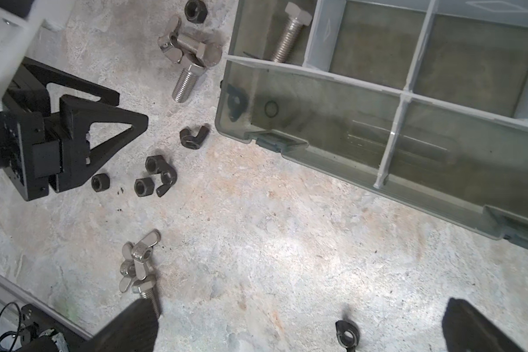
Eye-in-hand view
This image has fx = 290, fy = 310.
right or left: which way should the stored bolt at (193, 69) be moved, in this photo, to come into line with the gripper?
Right.
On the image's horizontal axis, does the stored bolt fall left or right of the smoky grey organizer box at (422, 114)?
Left.
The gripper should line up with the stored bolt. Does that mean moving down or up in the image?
Up.
